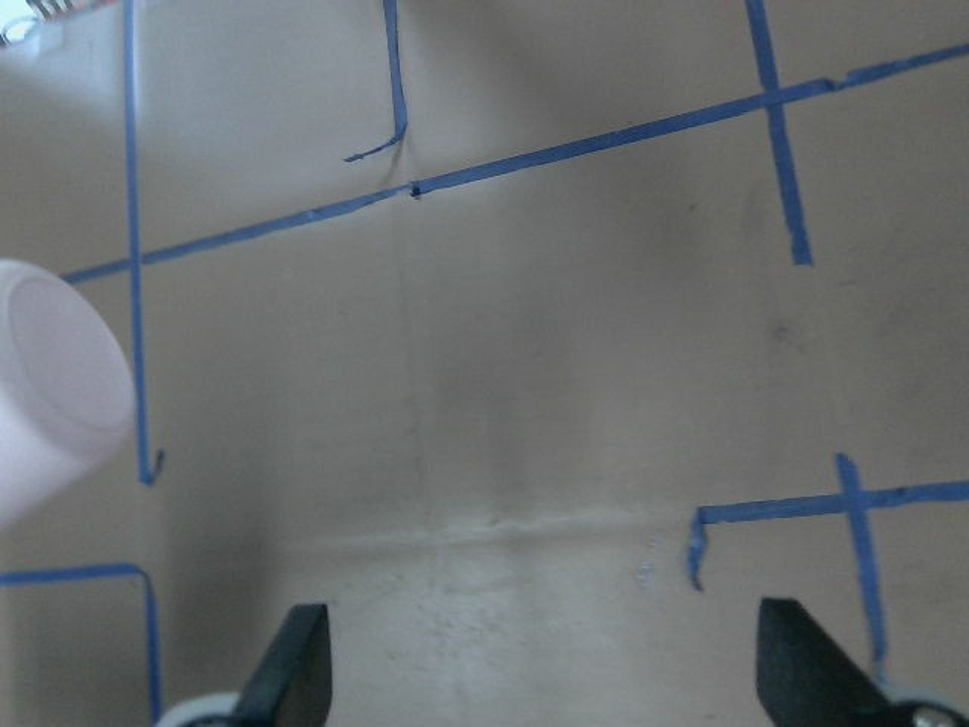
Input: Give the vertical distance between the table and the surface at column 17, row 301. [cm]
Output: 23.2 cm
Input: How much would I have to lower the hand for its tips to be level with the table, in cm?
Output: 27.6 cm
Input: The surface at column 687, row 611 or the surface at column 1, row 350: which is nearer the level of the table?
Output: the surface at column 687, row 611
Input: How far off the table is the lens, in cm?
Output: 43.6 cm
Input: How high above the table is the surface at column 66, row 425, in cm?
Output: 22.2 cm
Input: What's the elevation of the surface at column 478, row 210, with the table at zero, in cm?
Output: 0.0 cm
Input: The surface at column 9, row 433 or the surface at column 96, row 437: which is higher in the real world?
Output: the surface at column 9, row 433
